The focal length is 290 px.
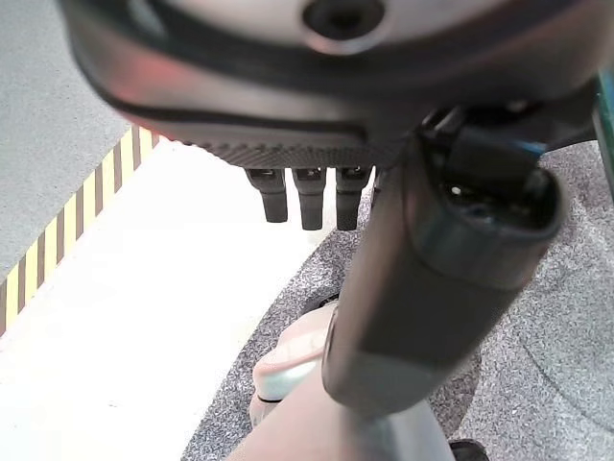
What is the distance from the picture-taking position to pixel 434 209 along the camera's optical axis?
0.06 meters

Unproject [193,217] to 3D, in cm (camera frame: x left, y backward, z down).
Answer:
(25.1, -57.5, -4.9)

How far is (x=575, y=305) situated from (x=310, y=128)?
63.7 cm

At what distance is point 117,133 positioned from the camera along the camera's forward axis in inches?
24.25

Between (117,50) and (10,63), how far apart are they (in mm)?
1008

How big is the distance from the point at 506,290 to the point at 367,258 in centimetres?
3.4

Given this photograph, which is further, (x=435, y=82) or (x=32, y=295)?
(x=32, y=295)

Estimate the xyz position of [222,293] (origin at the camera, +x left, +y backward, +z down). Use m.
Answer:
(0.184, -0.543, 0.095)

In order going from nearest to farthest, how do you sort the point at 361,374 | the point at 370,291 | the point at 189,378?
the point at 370,291, the point at 361,374, the point at 189,378

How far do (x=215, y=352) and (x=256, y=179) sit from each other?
0.48 metres

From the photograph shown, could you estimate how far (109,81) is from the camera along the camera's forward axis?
5.2cm

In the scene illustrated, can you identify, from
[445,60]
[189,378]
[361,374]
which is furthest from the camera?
[189,378]

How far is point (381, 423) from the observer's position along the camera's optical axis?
0.12 meters

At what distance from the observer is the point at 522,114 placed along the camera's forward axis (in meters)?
0.05

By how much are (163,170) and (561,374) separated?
82.0 centimetres

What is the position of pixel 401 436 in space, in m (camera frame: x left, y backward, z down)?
(-0.033, -0.119, 0.079)

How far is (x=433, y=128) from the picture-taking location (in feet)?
0.20

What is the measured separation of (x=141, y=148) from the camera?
610 millimetres

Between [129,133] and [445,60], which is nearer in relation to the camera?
[445,60]

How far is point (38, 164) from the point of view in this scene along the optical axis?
2.015 ft

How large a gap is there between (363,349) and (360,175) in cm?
7.3

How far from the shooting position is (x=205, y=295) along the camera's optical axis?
54.5cm
